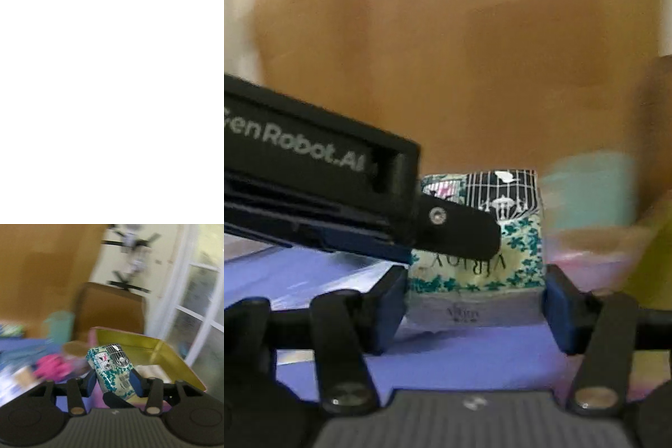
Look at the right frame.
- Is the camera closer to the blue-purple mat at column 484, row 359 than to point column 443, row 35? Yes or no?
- Yes.
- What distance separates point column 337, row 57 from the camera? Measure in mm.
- Point column 337, row 57 sits about 653 mm away.
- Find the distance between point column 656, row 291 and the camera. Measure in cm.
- It's roughly 31.2 cm from the lens.
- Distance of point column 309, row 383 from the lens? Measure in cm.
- That's 25.9 cm.
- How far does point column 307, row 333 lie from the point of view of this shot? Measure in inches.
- 3.5 in or so.
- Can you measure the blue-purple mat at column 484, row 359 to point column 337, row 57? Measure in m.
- Roughly 0.570 m in a straight line.
